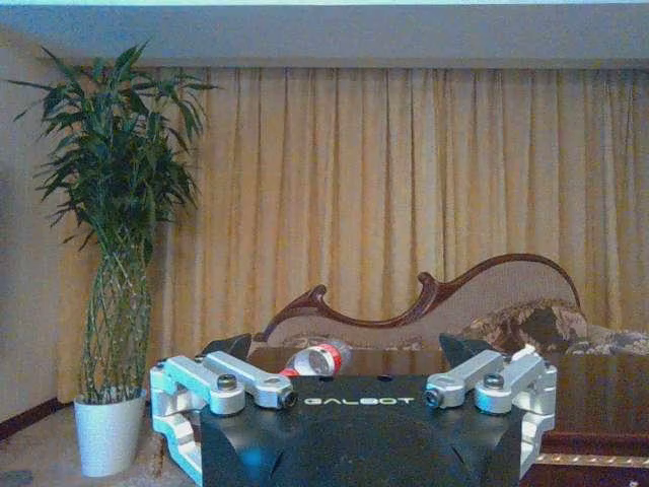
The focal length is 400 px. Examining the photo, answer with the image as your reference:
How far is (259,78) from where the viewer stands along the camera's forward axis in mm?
2729

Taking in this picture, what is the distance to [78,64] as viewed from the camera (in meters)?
2.592

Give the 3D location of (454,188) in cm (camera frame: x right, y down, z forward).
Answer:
(85.9, -40.3, 266.6)

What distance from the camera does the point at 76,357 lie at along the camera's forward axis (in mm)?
2646

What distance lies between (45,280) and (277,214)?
155.6cm

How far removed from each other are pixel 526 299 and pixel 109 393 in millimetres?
2161

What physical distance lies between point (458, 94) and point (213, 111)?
5.494 feet

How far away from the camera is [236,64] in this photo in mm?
2645

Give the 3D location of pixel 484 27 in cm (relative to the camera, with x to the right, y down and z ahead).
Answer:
(83.9, -117.3, 210.7)

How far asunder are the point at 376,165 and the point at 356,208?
31.8 cm

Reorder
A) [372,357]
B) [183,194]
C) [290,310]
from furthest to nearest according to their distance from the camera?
[183,194]
[290,310]
[372,357]

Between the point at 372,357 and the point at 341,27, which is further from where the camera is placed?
the point at 341,27

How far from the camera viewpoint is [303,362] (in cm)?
66.4

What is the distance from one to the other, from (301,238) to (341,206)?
0.340 metres

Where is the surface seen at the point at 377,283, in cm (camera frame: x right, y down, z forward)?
(34.0, 23.2, 264.3)

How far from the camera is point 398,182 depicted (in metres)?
2.639

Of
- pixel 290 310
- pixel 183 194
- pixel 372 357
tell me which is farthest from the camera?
pixel 183 194

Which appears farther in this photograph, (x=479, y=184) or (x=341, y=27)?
(x=479, y=184)

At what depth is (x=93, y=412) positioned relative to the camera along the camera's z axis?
1850 mm

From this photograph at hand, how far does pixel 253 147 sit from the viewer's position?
2.708 metres

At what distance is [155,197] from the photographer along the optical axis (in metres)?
2.007

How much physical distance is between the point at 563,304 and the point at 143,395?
2.070 m
